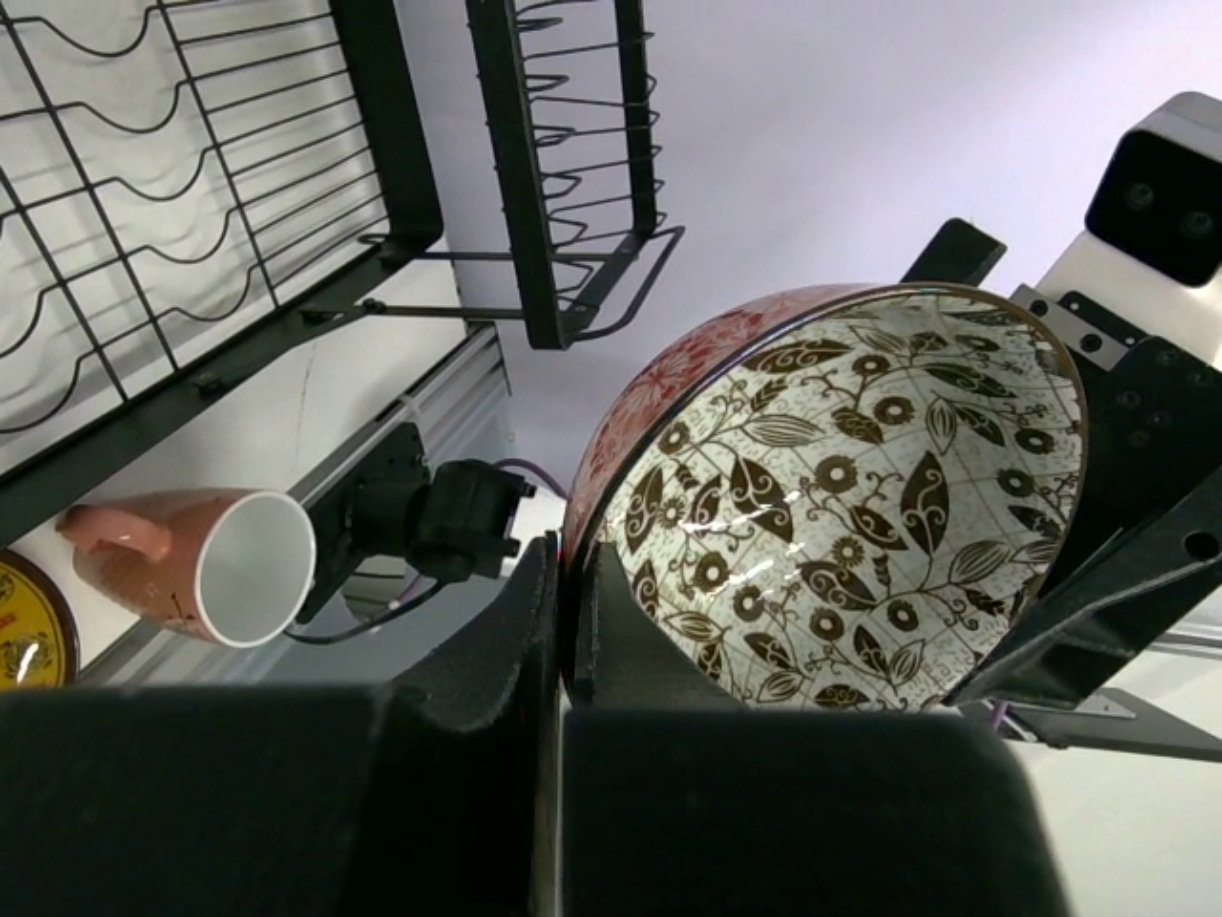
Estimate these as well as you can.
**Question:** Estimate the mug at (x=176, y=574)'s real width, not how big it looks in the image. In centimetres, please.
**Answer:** approximately 7.2 cm

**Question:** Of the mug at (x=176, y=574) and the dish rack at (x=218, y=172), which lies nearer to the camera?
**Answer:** the mug

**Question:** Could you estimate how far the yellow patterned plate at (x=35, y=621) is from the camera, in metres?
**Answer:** approximately 0.370 m

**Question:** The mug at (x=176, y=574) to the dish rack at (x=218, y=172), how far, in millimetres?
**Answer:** approximately 243 mm

